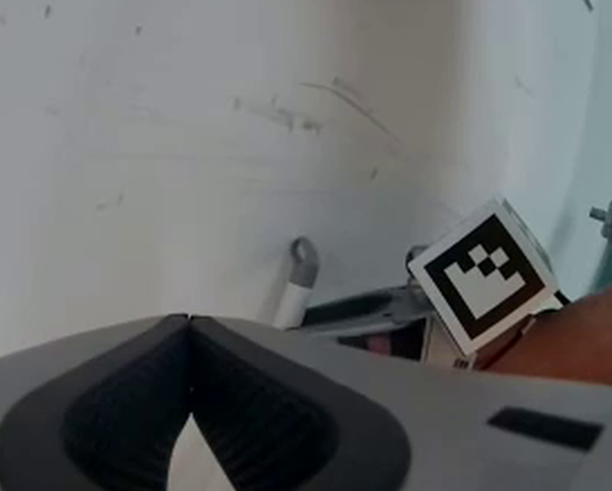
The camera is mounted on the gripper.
the spot at pixel [122, 290] distance from lens (cm) = 25
3D dist the spot at pixel [462, 254] to the spot at pixel [411, 312] (cm) = 5
lens-to-spot at pixel [411, 312] distance (cm) = 24
deeper object, the spot at pixel [144, 292] vs the spot at pixel [462, 254] = spot at pixel [144, 292]
the spot at pixel [261, 337] distance to camera (cm) = 10
depth reading for the spot at pixel [5, 39] (cm) = 12
real distance the spot at pixel [173, 429] to the spot at pixel [261, 337] (cm) = 4
